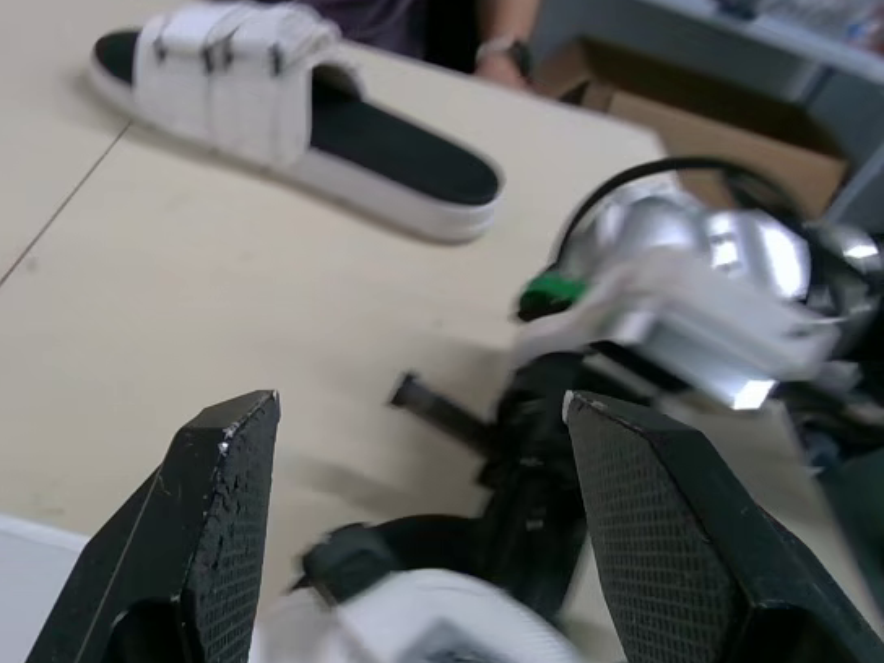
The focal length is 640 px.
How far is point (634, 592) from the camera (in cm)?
8.0
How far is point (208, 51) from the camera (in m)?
0.340
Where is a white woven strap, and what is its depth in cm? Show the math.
Position in the image: (221, 73)
Edge pixels: (140, 38), (309, 94)
Span in the image = sqrt((309 - 140)^2 + (94 - 38)^2) = 178 px
Real span ≈ 9.8 cm
Distance = focal length * real span / span in the image = 640 * 9.8 / 178 = 35.2 cm
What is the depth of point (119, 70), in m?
0.362
